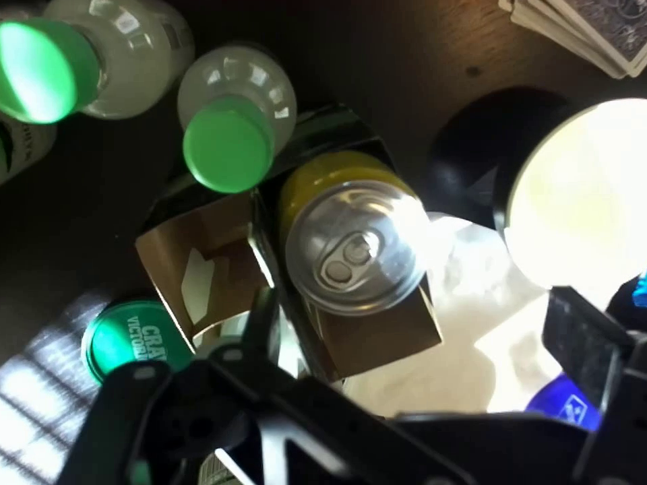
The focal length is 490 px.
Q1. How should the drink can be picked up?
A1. Grip it gently around its sides and lift it straight up out of the carrier so the thin metal doesn't dent.

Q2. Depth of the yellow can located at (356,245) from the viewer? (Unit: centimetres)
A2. 17.5 centimeters

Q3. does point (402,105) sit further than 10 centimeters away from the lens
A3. Yes

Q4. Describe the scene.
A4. A dark tabletop is seen from above, with a drink can standing in a divided cardboard carrier. Around it are clear bottles with green caps, a green lid, a bright round white object and a stack of playing cards. Black gripper parts show along the lower edge.

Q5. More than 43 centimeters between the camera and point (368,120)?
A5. No

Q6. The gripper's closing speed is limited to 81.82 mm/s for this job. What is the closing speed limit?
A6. 81.82 mm/s

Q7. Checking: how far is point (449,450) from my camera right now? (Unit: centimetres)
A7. 8.3 centimeters

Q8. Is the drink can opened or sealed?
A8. It looks sealed

